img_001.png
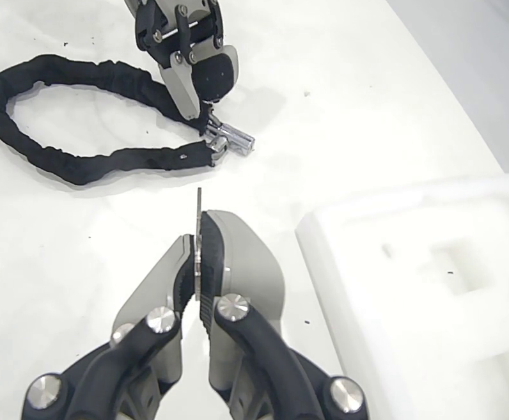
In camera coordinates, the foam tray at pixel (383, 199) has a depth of 26.4 centimetres.
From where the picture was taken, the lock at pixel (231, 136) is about 30.6 centimetres away.
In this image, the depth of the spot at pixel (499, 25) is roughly 183.8 centimetres.
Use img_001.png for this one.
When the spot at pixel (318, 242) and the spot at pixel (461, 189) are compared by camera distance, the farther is the spot at pixel (461, 189).
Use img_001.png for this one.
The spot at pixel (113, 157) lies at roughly 26.8 centimetres from the camera.
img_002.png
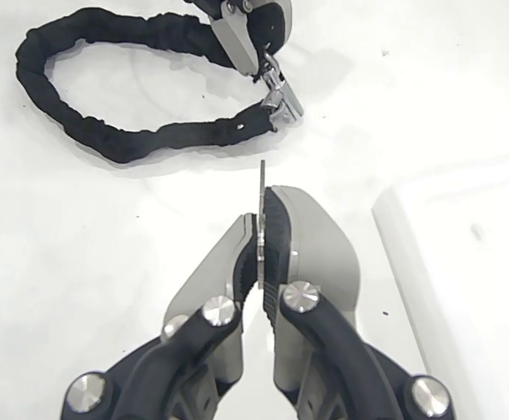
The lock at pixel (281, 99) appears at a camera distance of 28.9 centimetres.
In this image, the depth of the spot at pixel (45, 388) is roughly 22.0 centimetres.
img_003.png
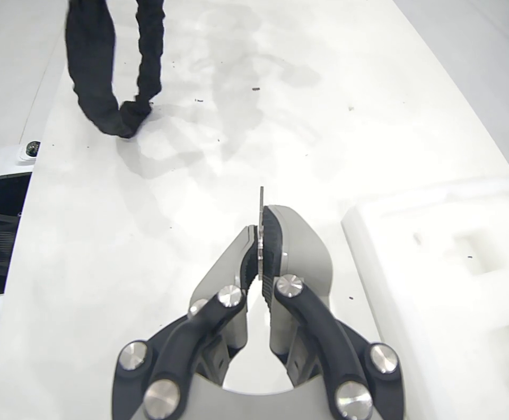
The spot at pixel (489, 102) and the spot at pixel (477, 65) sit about 34.6 centimetres from each other.
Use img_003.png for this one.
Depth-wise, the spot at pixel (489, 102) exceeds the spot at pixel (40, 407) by 108.5 centimetres.
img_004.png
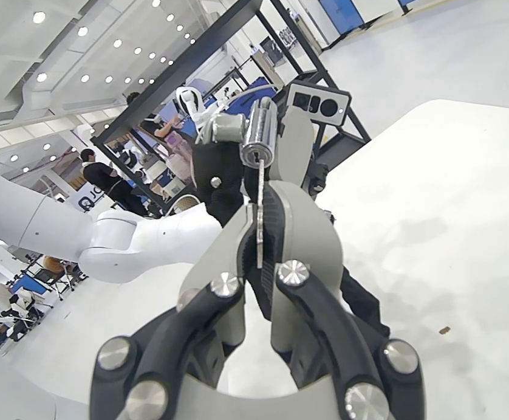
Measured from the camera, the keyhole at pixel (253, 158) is 15.9 centimetres away.
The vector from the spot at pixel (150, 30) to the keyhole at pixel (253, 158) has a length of 741.1 centimetres.
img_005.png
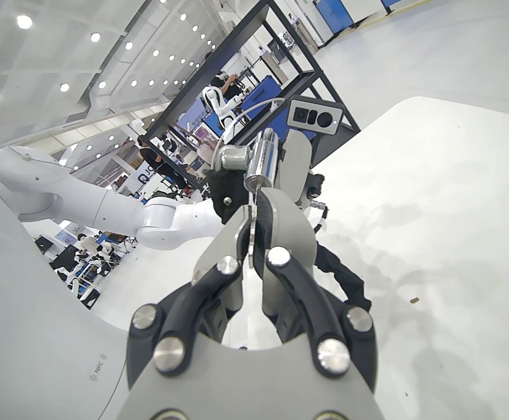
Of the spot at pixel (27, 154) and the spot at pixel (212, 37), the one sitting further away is the spot at pixel (212, 37).
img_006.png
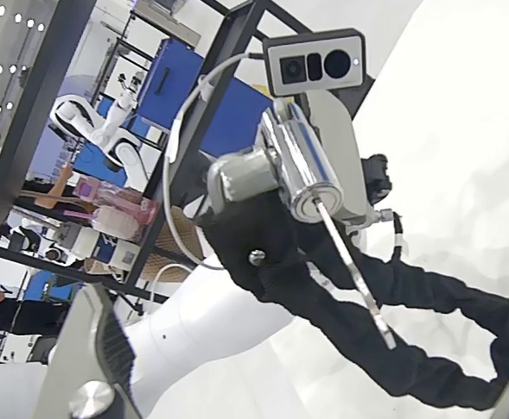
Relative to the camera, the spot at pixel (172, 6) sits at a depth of 575.7 centimetres.
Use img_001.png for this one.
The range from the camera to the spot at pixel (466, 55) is 164.6 centimetres.
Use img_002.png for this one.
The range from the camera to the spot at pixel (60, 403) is 21.6 centimetres.
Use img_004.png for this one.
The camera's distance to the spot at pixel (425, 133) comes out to 55.2 centimetres.
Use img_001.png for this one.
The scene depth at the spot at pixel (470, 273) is 25.2 centimetres.
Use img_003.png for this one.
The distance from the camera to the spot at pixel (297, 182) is 29.4 centimetres.
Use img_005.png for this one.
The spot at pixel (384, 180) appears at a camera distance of 43.5 centimetres.
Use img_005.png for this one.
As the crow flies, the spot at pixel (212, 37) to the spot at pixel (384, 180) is 759.2 centimetres.
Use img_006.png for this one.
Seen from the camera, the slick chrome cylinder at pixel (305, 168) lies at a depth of 13.6 centimetres.
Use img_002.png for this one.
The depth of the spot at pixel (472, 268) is 21.3 centimetres.
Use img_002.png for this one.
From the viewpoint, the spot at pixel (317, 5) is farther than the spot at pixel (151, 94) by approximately 5.2 centimetres.
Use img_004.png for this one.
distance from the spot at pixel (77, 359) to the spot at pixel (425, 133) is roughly 323.2 centimetres
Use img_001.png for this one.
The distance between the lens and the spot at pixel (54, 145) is 28.5 centimetres.
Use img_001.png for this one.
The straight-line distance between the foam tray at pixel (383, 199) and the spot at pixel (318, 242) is 6.9 centimetres.
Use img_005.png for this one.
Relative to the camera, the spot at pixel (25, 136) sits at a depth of 405.3 centimetres.
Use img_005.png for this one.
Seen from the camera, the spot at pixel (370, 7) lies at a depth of 397.0 centimetres.
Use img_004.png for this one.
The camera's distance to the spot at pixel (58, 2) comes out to 414.0 centimetres.
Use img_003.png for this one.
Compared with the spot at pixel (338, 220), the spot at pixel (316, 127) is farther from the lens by 6.3 centimetres.
